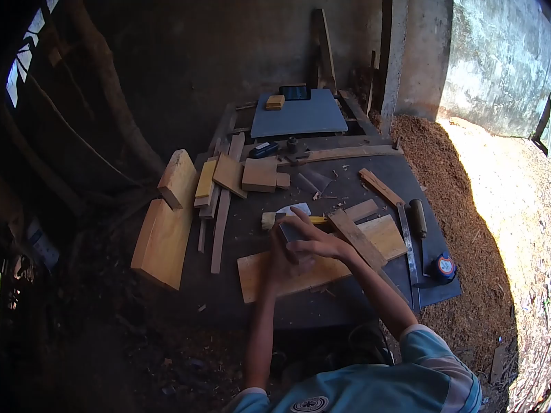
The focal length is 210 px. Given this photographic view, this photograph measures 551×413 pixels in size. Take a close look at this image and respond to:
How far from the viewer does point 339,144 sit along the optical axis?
0.730 metres

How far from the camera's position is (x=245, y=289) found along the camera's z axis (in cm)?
45.0

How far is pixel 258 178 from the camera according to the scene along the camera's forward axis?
600mm

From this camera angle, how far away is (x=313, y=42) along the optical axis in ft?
3.278

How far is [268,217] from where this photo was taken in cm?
54.3

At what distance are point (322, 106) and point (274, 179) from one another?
556 millimetres

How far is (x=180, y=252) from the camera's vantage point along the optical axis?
53.2 cm

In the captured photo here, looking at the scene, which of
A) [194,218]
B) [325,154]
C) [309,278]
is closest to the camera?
[309,278]

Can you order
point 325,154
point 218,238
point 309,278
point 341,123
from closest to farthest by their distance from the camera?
point 309,278, point 218,238, point 325,154, point 341,123

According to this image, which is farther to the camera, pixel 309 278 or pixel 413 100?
pixel 413 100

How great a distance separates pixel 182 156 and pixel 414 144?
1669 millimetres

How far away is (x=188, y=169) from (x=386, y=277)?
23.82 inches

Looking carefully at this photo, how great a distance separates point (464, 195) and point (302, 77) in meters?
1.501

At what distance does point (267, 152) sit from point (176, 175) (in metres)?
0.328

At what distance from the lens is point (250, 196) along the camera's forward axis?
24.93 inches

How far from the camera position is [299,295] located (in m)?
0.435

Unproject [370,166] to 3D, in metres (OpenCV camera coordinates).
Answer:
(0.309, -0.133, 0.632)

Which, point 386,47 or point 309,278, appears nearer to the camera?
point 309,278

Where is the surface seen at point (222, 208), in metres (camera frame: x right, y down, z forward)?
(-0.149, 0.005, 0.579)

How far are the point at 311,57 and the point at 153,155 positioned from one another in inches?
48.08

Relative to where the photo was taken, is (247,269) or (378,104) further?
(378,104)

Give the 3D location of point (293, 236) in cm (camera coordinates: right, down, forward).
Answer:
(3.5, 5.7, 39.6)

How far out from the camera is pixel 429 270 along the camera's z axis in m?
0.401
